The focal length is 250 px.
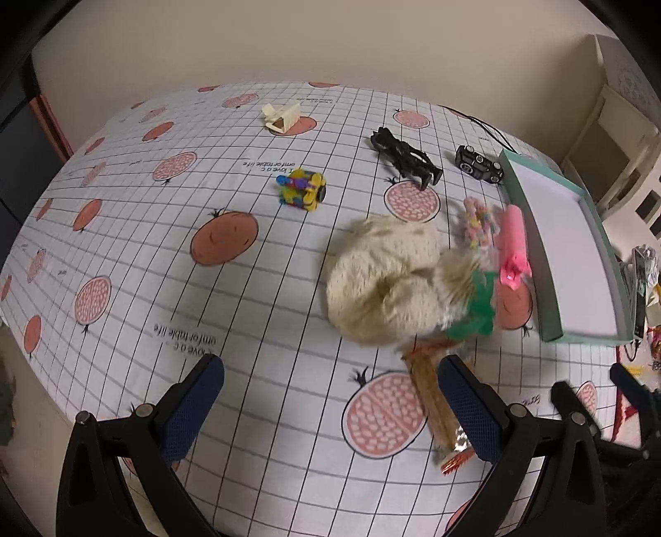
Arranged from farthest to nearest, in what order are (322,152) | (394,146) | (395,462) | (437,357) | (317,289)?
(322,152) → (394,146) → (317,289) → (437,357) → (395,462)

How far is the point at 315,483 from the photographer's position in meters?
0.143

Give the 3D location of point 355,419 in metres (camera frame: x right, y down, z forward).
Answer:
(0.018, 0.098, 0.165)

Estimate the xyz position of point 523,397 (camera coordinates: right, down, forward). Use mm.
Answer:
(179, 105, 168)

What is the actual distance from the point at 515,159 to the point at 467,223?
0.736 feet

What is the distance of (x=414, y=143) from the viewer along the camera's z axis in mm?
315

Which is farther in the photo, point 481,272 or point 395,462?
point 481,272

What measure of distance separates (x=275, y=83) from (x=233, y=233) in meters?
0.430

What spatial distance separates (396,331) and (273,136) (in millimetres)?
308

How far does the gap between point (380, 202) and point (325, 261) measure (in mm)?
94

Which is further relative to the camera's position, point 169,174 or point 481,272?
point 169,174

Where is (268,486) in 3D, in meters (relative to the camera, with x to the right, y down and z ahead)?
(-0.045, 0.148, 0.139)

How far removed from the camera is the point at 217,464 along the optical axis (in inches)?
5.64

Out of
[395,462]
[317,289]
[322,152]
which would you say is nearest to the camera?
[395,462]

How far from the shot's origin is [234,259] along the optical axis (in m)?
0.221

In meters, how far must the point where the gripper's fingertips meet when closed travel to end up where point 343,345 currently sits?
0.062

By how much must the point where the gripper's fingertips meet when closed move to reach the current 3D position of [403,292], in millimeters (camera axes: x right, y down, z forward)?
(49, -30, 32)

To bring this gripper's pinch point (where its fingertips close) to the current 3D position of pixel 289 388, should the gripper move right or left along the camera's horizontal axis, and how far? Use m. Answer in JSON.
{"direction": "left", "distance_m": 0.030}

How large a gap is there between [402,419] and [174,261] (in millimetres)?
247

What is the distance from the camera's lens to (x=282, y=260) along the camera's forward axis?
221mm

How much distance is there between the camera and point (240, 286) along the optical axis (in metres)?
0.209

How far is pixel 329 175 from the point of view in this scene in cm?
27.1

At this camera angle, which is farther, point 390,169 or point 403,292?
point 390,169

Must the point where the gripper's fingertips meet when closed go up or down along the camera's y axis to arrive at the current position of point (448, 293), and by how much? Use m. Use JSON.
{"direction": "up", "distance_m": 0.029}

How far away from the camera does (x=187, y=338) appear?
0.186 meters

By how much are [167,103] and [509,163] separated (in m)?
0.733

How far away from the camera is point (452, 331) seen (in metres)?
0.171
